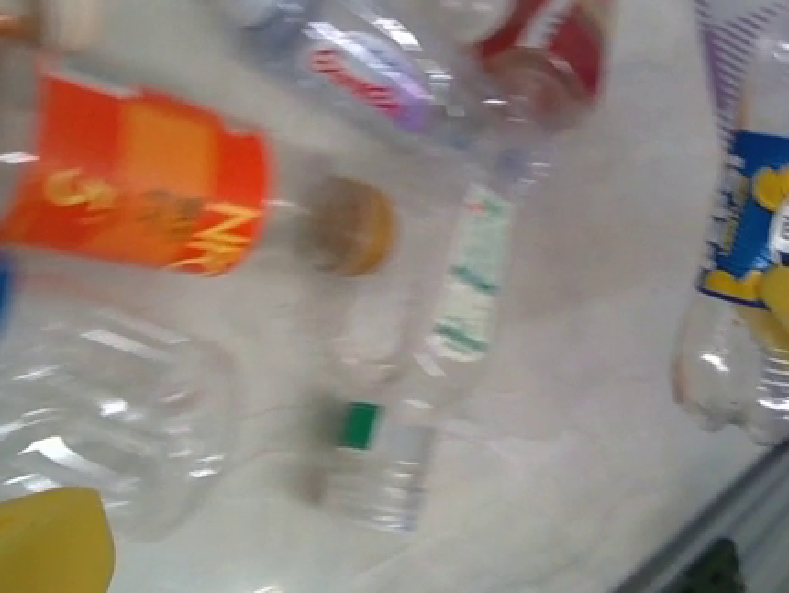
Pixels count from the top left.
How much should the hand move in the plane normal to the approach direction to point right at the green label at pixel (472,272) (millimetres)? 4 to the right / 71 down
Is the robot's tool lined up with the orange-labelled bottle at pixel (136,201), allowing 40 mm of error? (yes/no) no
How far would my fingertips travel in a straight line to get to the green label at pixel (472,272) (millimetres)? 219
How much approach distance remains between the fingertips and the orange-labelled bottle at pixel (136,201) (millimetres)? 127
